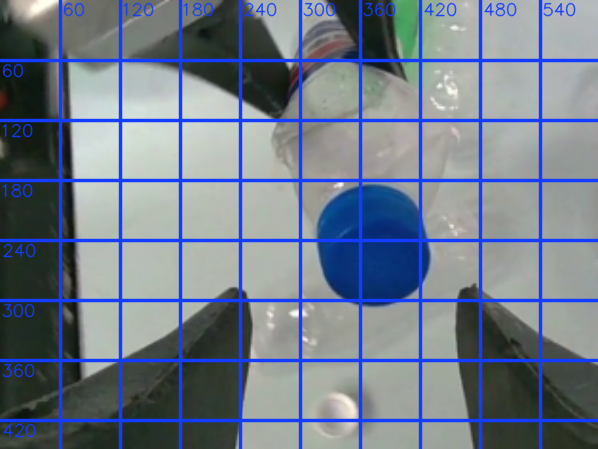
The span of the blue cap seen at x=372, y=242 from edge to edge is three centimetres.
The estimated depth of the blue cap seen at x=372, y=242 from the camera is sixteen centimetres.
